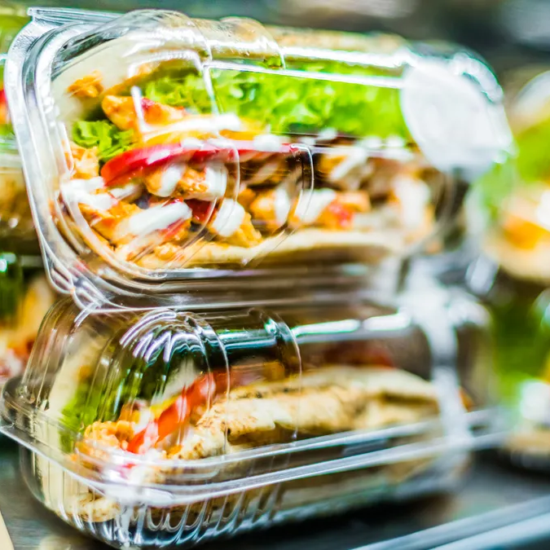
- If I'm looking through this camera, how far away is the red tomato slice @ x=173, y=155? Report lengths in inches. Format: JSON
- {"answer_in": 15.5}
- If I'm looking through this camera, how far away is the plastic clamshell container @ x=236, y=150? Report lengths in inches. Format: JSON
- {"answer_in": 16.1}
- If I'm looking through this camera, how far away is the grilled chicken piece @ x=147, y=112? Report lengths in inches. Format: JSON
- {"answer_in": 15.5}
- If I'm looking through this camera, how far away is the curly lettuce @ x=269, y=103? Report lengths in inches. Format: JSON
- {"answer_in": 17.0}
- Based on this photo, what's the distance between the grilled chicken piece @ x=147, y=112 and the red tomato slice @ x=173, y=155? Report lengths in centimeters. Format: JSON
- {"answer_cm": 1.8}
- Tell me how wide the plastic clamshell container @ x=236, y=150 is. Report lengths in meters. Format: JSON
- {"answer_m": 0.099}
